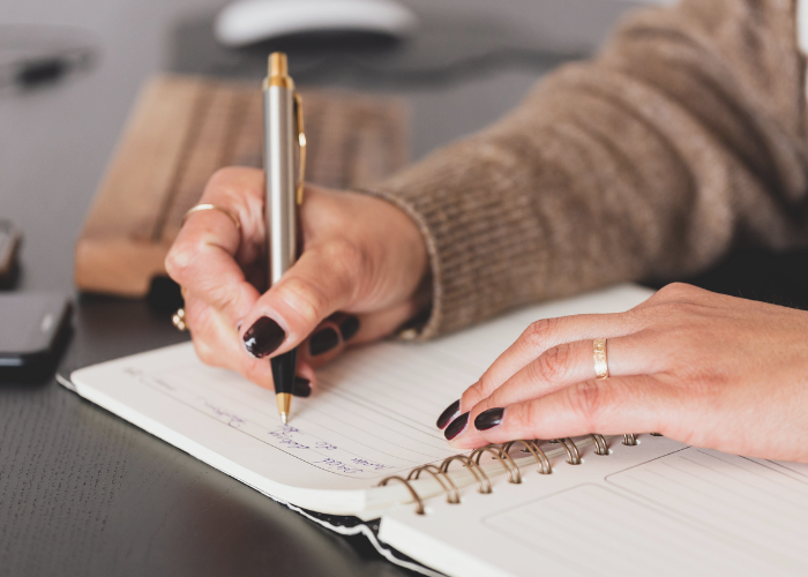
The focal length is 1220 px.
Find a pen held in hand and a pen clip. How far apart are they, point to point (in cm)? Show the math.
Pen held in hand: pixel (281, 197), depth ≈ 42.4 cm
Pen clip: pixel (301, 145), depth ≈ 42.9 cm
Difference in the image plane ≈ 2.0 cm
Depth difference = 42.9 − 42.4 = 0.5 cm
Straight-line distance = √(difference in the image plane² + depth difference²) = √(2.0² + 0.5²) = 2.1 cm
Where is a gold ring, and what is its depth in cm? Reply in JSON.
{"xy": [212, 208], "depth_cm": 43.2}
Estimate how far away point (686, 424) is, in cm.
36.0
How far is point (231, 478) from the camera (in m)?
0.376
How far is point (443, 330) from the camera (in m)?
0.473
